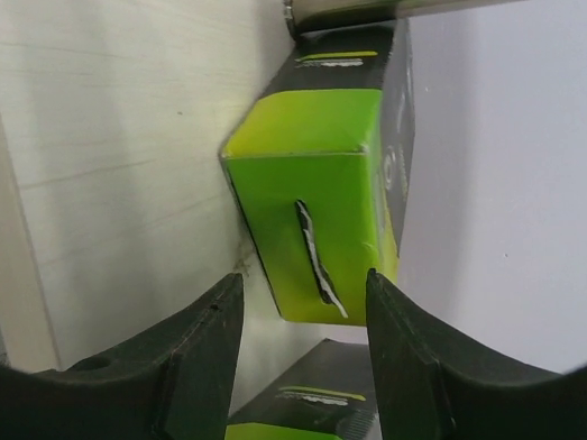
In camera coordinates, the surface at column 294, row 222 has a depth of 167 millimeters.
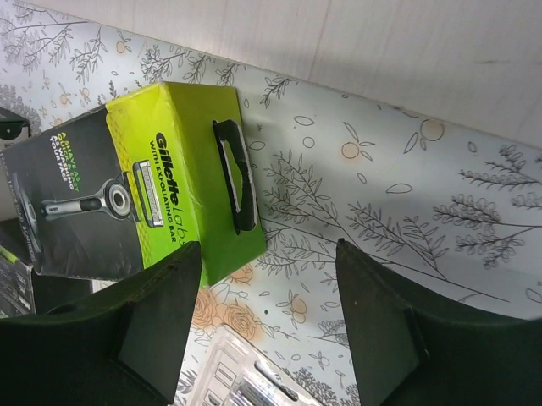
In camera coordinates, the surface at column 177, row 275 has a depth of 112 millimeters.
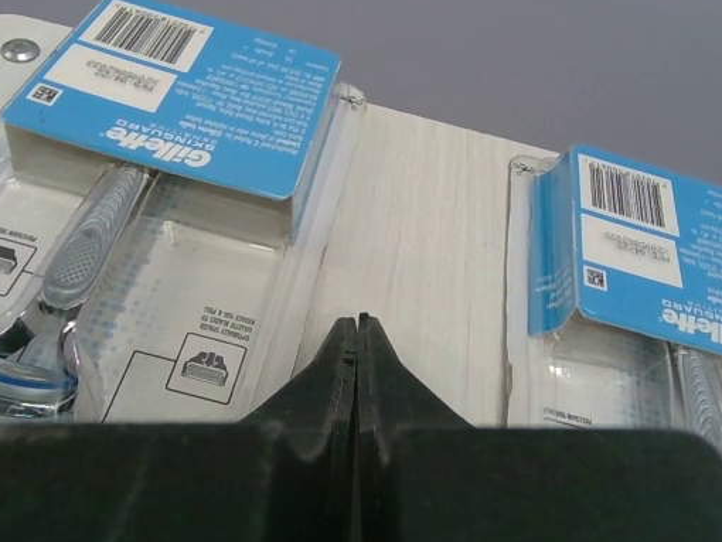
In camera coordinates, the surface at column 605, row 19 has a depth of 261 millimeters.
